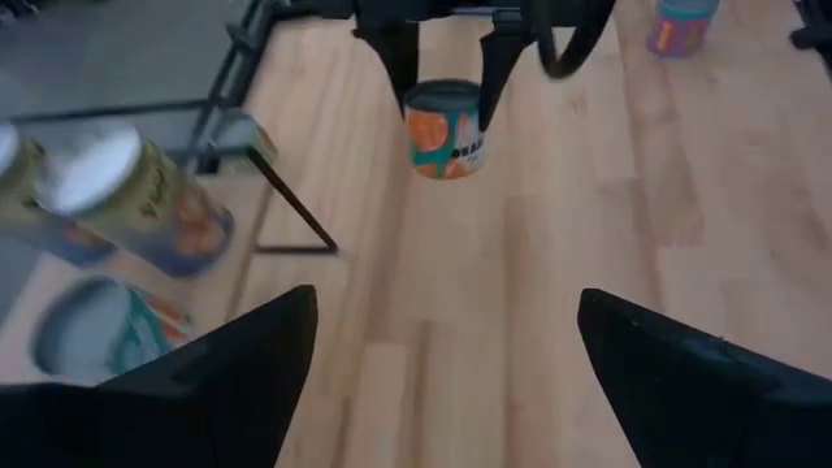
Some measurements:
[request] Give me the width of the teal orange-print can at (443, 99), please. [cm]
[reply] 5.3 centimetres
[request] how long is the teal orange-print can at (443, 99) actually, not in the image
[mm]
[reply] 76 millimetres
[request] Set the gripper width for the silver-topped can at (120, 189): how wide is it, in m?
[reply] 0.058 metres
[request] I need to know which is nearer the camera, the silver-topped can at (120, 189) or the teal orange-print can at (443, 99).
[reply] the silver-topped can
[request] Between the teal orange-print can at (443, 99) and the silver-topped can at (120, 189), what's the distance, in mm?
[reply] 213 millimetres
